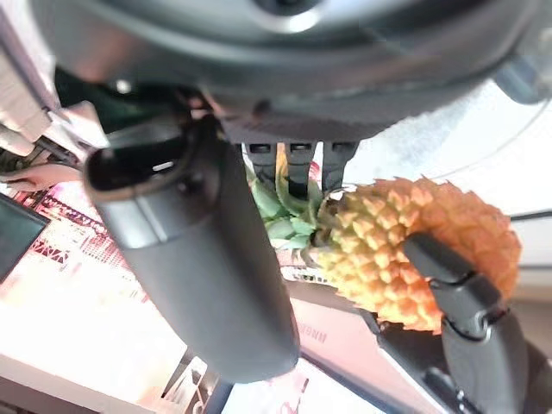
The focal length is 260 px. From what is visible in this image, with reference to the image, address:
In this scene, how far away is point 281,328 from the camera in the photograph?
8.0 centimetres

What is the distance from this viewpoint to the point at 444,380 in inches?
8.04

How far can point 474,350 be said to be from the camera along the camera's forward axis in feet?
0.48

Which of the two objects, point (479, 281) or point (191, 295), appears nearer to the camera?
point (191, 295)

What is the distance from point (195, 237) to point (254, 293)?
24 mm

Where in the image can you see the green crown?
(288, 202)

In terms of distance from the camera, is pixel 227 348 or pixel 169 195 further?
pixel 227 348

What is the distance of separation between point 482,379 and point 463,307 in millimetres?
60

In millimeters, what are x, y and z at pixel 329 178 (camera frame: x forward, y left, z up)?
(145, -31, 22)

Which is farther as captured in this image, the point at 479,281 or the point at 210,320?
the point at 479,281

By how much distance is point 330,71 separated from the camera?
0.05 metres

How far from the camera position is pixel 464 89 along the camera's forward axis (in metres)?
0.09

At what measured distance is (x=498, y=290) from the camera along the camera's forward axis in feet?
0.47

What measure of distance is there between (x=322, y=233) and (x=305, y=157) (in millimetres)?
70

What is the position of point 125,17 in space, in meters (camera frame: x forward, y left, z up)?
(0.042, 0.024, 0.033)

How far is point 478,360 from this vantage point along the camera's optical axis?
14.8 cm

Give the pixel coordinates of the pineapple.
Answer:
(379,245)

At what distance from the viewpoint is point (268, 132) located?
83mm

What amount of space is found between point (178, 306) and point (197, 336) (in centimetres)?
1.2
